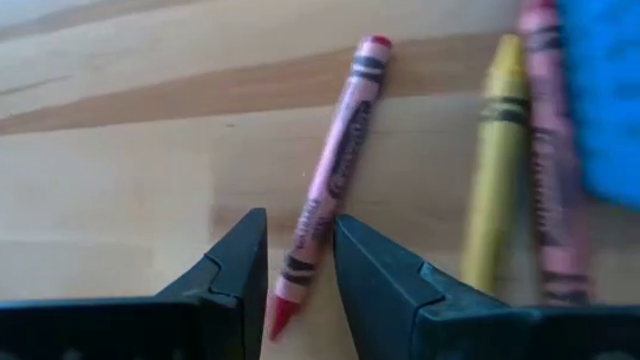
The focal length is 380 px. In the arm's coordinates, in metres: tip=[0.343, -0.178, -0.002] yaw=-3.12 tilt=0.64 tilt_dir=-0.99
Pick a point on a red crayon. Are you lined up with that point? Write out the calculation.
Red crayon: at (562, 237)
Going straight down, the gripper lands at: (314, 225)
Offset right in the picture ≈ 0.062 m
Offset up in the picture ≈ -0.003 m
Picture right, in the arm's axes = (cos(yaw), sin(yaw)) = (cos(-3.12), sin(-3.12)) = (-1.000, -0.022)
Picture up, in the arm's axes = (-sin(yaw), cos(yaw)) = (0.022, -1.000)
Move = offset right · picture right + offset up · picture up = 0.062 · (-1.000, -0.022) + (-0.003) · (0.022, -1.000) = (-0.062, 0.002) m
New position = tip + move = (0.343, -0.178) + (-0.062, 0.002) = (0.281, -0.176) m
Distance to move = √((-0.062)² + 0.002²) = 0.062 m
Lined up (within 0.02 m)? 0.062 ≥ 0.02, so no
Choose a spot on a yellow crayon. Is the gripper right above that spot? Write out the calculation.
Yellow crayon: at (504, 119)
Going straight down, the gripper lands at: (314, 225)
Offset right in the picture ≈ 0.052 m
Offset up in the picture ≈ 0.027 m
Picture right, in the arm's axes = (cos(yaw), sin(yaw)) = (cos(-3.12), sin(-3.12)) = (-1.000, -0.022)
Picture up, in the arm's axes = (-sin(yaw), cos(yaw)) = (0.022, -1.000)
Move = offset right · picture right + offset up · picture up = 0.052 · (-1.000, -0.022) + 0.027 · (0.022, -1.000) = (-0.051, -0.028) m
New position = tip + move = (0.343, -0.178) + (-0.051, -0.028) = (0.292, -0.206) m
Distance to move = √((-0.051)² + (-0.028)²) = 0.058 m
Lined up (within 0.02 m)? 0.058 ≥ 0.02, so no
